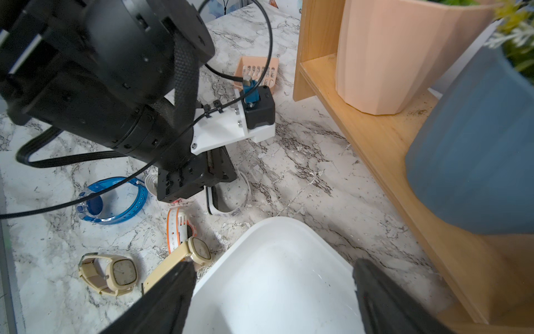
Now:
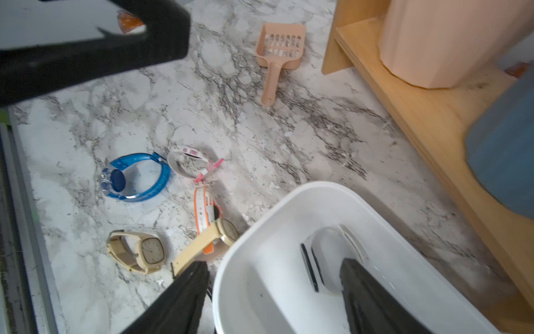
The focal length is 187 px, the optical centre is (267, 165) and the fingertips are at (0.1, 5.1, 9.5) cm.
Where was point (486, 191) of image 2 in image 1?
[422, 204]
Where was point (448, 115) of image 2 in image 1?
[393, 138]
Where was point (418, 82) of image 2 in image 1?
[366, 110]
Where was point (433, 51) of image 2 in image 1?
[371, 85]
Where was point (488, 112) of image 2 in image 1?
[418, 135]
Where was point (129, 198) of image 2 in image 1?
[104, 221]
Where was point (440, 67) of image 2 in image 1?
[381, 97]
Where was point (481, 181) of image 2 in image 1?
[418, 196]
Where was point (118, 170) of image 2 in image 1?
[96, 193]
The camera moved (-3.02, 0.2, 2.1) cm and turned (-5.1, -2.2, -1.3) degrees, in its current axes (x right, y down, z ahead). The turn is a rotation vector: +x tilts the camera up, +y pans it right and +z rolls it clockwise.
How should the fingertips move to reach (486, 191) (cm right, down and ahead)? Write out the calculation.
Same point in image 1: (422, 204)
Lens distortion: small
Corrected for the turn = (422, 204) rotated by (5.1, 2.2, 1.3) degrees = (431, 192)
Parallax in x = 431 - 486 = -55 px
Pixels from centre = 431 - 267 = 164 px
Depth = (focal length * move right - pixels from centre * move ahead) / parallax = (187 * (-3.02) - 164 * 2.1) / (-55) = (-564.74 - 344.4) / (-55) = -909.14 / (-55) = 16.5 cm
Right of the camera = (x - centre x) * depth / focal length = (486 - 267) * 16.5 / 187 = 19.3 cm
Down from the camera = (y - centre y) * depth / focal length = (191 - 165) * 16.5 / 187 = 2.3 cm
From the fingertips = (right, down, depth) - fingertips = (19.3, 2.3, 16.5) - (0.1, 5.1, 9.5) = (19.2, -2.8, 7.0) cm
Is that point where the fingertips would close? no
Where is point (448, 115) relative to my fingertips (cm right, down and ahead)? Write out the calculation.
Same point in image 1: (393, 138)
Lens distortion: small
Corrected for the turn = (393, 138) rotated by (5.1, 2.2, 1.3) degrees = (407, 123)
Parallax in x = 407 - 448 = -41 px
Pixels from centre = 407 - 267 = 140 px
Depth = (focal length * move right - pixels from centre * move ahead) / parallax = (187 * (-3.02) - 140 * 2.1) / (-41) = (-564.74 - 294) / (-41) = -858.74 / (-41) = 20.9 cm
Right of the camera: about 20.2 cm
Down from the camera: about -5.2 cm
From the fingertips = (right, down, depth) - fingertips = (20.2, -5.2, 20.9) - (0.1, 5.1, 9.5) = (20.1, -10.3, 11.4) cm
Is that point where the fingertips would close? no
